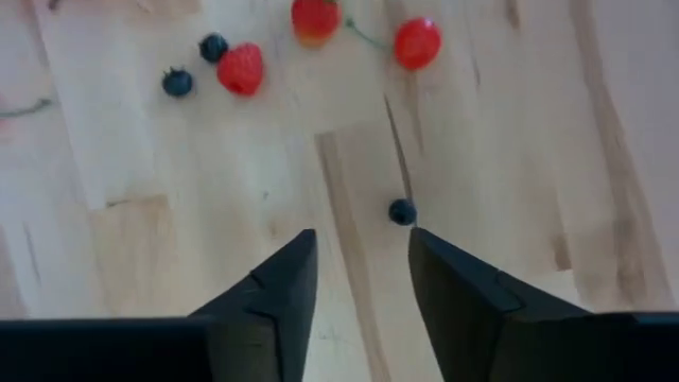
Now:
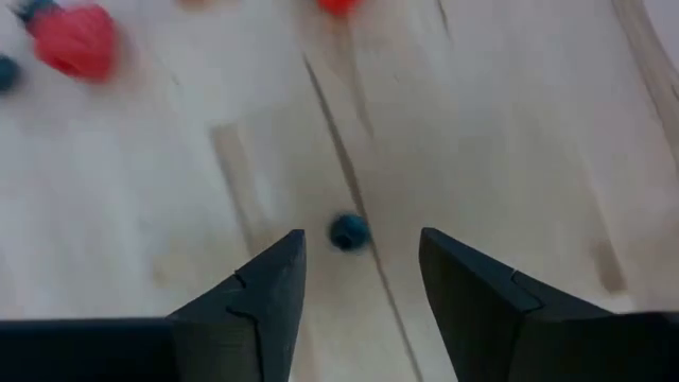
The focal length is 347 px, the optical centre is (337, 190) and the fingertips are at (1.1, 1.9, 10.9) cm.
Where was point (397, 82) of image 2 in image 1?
[443, 116]
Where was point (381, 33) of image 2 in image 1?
[436, 82]
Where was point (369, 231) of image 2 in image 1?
[415, 213]
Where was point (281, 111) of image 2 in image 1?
[364, 128]
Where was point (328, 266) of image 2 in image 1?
[387, 234]
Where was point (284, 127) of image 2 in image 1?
[365, 139]
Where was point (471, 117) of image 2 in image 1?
[487, 145]
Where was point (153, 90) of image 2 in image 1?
[282, 105]
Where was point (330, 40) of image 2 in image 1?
[402, 85]
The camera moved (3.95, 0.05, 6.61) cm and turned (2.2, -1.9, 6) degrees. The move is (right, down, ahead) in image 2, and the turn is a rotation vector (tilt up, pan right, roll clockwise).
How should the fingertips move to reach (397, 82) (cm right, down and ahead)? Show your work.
In image 1: (443, 116)
Lens distortion: small
With the camera's turn undone = (443, 116) rotated by (-2.2, 1.9, -6) degrees = (447, 118)
Parallax in x = 447 − 397 = 50 px
Pixels from centre = 447 − 337 = 110 px
Depth = (focal length × move right − pixels from centre × move ahead) ÷ parallax = (347 × 3.95 − 110 × 6.61) ÷ 50 = (1370.65 − 727.1) ÷ 50 = 643.55 ÷ 50 = 12.9 cm
Right of the camera = (x − centre x) × depth ÷ focal length = (397 − 337) × 12.9 ÷ 347 = 2.2 cm
Down from the camera = (y − centre y) × depth ÷ focal length = (82 − 190) × 12.9 ÷ 347 = -4.0 cm
Offset = (right, down, depth) − fingertips = (2.2, -4.0, 12.9) − (1.1, 1.9, 10.9) = (1.1, -5.9, 2.0) cm
Between the fingers? no
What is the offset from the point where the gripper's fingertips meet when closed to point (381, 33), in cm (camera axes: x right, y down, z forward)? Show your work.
In image 1: (436, 82)
Lens distortion: small
With the camera's turn undone = (436, 82) rotated by (-2.2, 1.9, -6) degrees = (436, 85)
Parallax in x = 436 − 381 = 55 px
Pixels from centre = 436 − 337 = 99 px
Depth = (focal length × move right − pixels from centre × move ahead) ÷ parallax = (347 × 3.95 − 99 × 6.61) ÷ 55 = (1370.65 − 654.39) ÷ 55 = 716.26 ÷ 55 = 13.0 cm
Right of the camera = (x − centre x) × depth ÷ focal length = (381 − 337) × 13.0 ÷ 347 = 1.6 cm
Down from the camera = (y − centre y) × depth ÷ focal length = (33 − 190) × 13.0 ÷ 347 = -5.9 cm
Offset = (right, down, depth) − fingertips = (1.6, -5.9, 13.0) − (1.1, 1.9, 10.9) = (0.5, -7.8, 2.1) cm
Between the fingers? no
